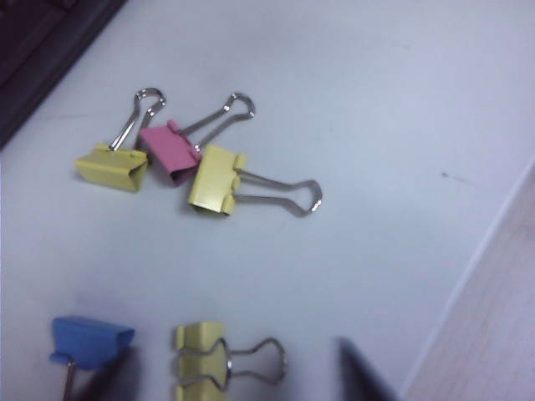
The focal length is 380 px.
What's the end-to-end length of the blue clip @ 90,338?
0.024 m
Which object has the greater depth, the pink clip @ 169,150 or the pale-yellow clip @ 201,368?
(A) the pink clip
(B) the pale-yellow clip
A
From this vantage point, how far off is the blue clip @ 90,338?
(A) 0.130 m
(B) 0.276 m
A
